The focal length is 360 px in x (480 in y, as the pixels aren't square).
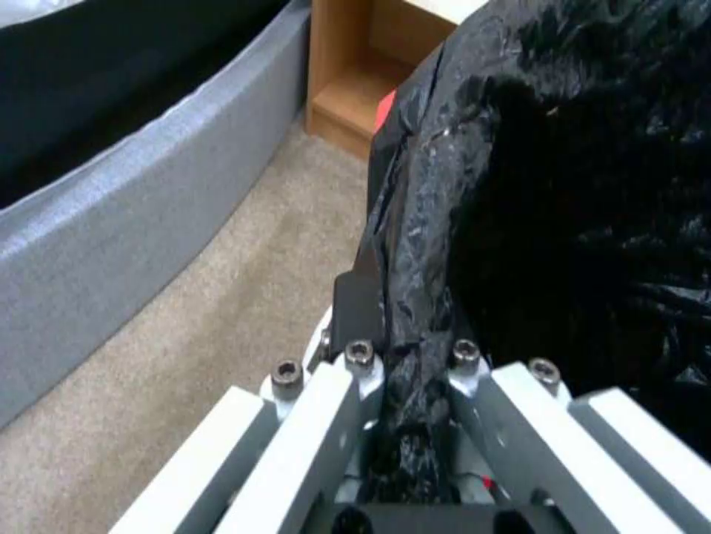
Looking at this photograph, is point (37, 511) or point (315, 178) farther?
point (315, 178)

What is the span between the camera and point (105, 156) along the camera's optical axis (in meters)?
0.444

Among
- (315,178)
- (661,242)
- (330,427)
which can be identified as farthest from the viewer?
(315,178)

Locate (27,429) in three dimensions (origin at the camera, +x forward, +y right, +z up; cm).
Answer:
(43.9, -39.7, -15.0)

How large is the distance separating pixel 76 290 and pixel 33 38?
209 millimetres

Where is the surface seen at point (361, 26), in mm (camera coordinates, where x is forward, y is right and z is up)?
(876, 23, 437)

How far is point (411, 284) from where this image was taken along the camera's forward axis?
0.103 metres

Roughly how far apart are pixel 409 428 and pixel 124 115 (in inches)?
19.92

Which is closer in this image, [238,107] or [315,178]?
[238,107]

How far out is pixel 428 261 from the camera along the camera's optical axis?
0.344 feet

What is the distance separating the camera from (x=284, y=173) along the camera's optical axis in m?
0.750

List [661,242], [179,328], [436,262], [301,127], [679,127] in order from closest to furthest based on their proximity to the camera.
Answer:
[436,262] < [679,127] < [661,242] < [179,328] < [301,127]

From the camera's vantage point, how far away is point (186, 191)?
0.534 meters

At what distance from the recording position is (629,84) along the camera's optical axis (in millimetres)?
142

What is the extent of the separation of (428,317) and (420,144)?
4.1 centimetres

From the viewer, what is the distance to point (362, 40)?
2.954ft

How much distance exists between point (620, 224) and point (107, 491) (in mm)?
531

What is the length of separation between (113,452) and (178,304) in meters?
0.176

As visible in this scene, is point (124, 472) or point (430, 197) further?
point (124, 472)

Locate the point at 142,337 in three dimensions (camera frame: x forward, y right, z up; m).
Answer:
(0.523, -0.306, -0.078)

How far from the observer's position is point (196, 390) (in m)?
0.496

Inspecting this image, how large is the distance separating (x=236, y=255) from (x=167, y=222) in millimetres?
128

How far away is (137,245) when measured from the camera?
48.9cm
